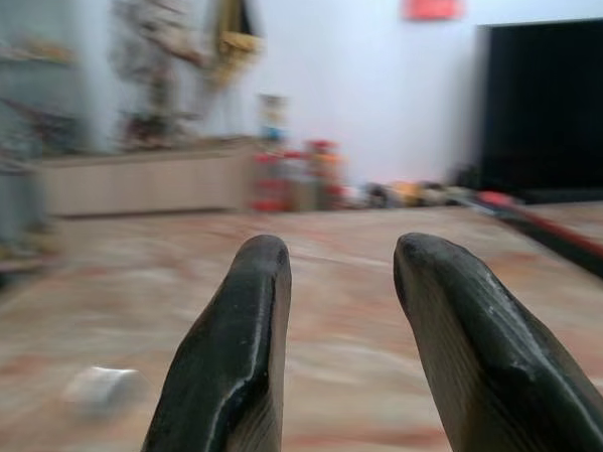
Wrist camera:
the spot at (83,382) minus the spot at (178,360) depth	291 mm
